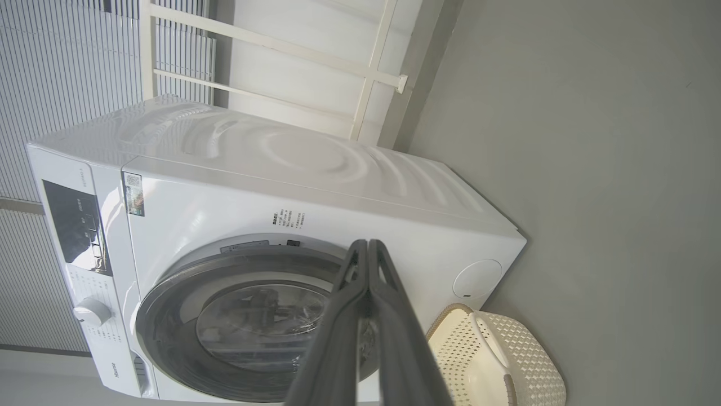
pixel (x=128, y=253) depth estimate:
15.8 inches
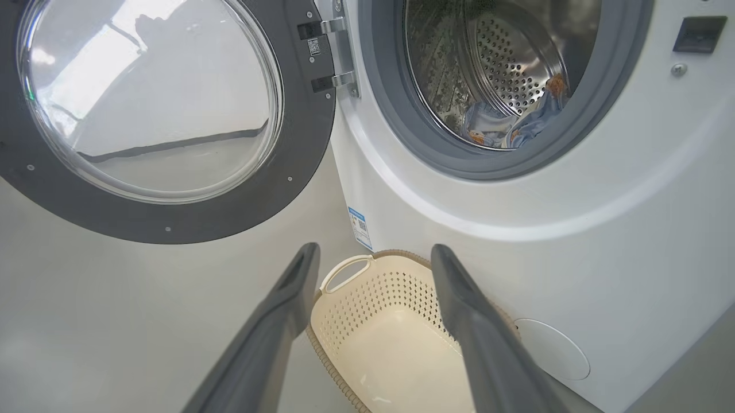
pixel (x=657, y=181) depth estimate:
8.2 inches
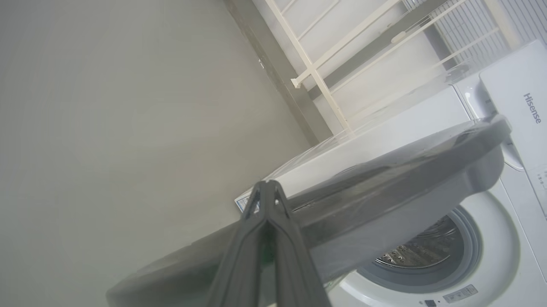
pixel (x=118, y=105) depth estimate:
25.7 inches
